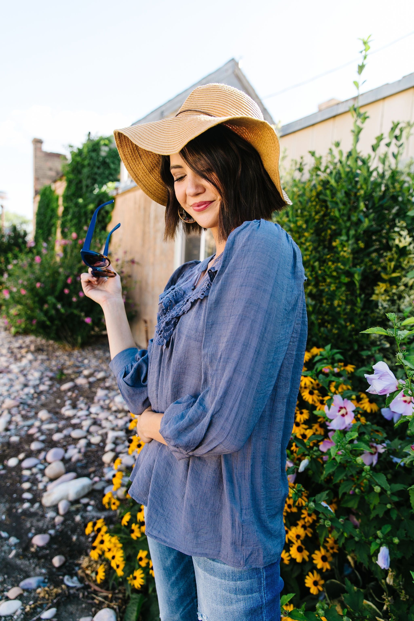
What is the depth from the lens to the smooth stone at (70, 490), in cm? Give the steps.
Edge pixels: (41, 501), (92, 484)
True size parallel to the image plane ≈ 39.4 cm
Apparent size = sqrt((92 - 41)^2 + (501 - 484)^2) = 54 px
Focal length ≈ 370 px
Distance = focal length * true size / apparent size = 370 * 39.4 / 54 = 270.0 cm
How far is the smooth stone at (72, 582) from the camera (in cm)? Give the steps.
Edge pixels: (63, 581), (83, 584)
True size parallel to the image plane ≈ 10.8 cm
Apparent size = sqrt((83 - 63)^2 + (584 - 581)^2) = 20 px
Distance = focal length * true size / apparent size = 370 * 10.8 / 20 = 199.8 cm
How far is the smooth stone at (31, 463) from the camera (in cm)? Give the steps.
Edge pixels: (21, 465), (39, 459)
True size parallel to the image plane ≈ 16.3 cm
Apparent size = sqrt((39 - 21)^2 + (465 - 459)^2) = 19 px
Distance = focal length * true size / apparent size = 370 * 16.3 / 19 = 317.4 cm
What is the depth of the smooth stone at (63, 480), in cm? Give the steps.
Edge pixels: (46, 488), (77, 474)
True size parallel to the image plane ≈ 26.6 cm
Apparent size = sqrt((77 - 46)^2 + (488 - 474)^2) = 34 px
Distance = focal length * true size / apparent size = 370 * 26.6 / 34 = 289.5 cm
